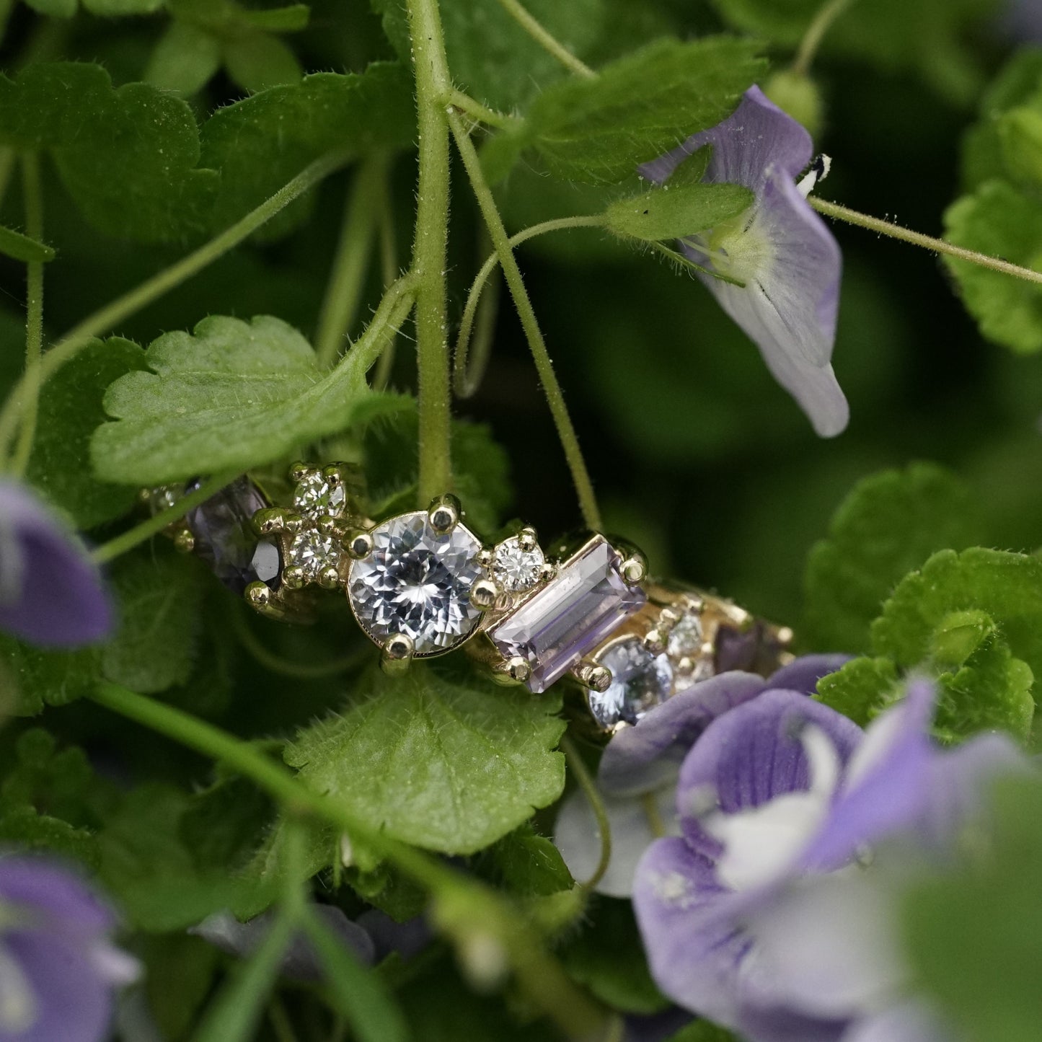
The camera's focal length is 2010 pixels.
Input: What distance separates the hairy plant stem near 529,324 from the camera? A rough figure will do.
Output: Maybe 6 cm.
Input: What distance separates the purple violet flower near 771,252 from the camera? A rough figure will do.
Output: Maybe 6 cm.
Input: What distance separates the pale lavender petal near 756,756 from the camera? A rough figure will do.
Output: Maybe 6 cm.
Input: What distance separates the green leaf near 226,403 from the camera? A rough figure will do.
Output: Maybe 6 cm.
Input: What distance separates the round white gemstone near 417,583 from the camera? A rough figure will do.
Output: Maybe 6 cm.
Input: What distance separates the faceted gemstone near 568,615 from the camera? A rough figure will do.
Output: Maybe 6 cm.
